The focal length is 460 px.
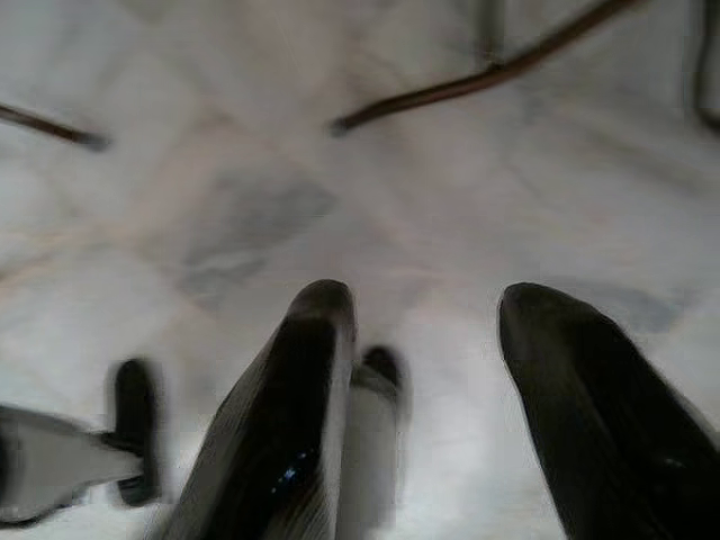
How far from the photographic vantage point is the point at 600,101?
0.729 m

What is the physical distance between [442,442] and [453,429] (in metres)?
0.023

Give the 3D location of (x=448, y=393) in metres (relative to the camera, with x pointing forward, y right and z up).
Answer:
(0.607, 0.114, -0.171)

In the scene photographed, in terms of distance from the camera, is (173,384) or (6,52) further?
(6,52)

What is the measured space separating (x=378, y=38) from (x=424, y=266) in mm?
415

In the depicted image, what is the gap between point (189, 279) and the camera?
663mm

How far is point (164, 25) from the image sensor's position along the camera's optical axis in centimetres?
79.2

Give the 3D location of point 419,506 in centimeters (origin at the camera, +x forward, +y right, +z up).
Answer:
(59.6, 7.3, -31.8)

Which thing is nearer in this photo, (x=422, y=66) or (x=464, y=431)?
(x=464, y=431)

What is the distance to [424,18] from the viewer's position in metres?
0.767

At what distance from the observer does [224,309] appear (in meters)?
0.640

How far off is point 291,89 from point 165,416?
0.550 m

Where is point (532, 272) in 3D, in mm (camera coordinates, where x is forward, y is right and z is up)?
(630, 235, -10)

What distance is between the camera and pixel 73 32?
797 mm

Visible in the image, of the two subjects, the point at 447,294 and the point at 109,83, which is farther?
the point at 109,83

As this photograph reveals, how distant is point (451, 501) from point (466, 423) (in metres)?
0.101

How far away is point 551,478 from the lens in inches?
3.05

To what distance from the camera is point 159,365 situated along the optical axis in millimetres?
633

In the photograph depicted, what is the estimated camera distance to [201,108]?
77.1cm

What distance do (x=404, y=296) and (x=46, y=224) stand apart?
594 mm

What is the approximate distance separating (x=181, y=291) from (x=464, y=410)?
43.0 centimetres
